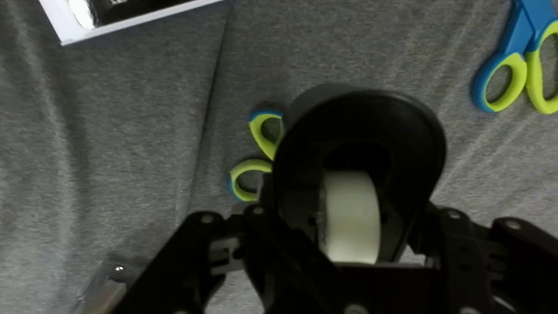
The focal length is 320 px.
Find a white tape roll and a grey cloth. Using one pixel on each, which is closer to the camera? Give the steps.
White tape roll: pixel (349, 214), depth ≈ 12.6 cm
Grey cloth: pixel (123, 144), depth ≈ 24.9 cm
Compare the depths: 12.6 < 24.9
Closer: white tape roll
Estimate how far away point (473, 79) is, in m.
0.28
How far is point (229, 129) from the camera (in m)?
0.26
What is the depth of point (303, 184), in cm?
13.3
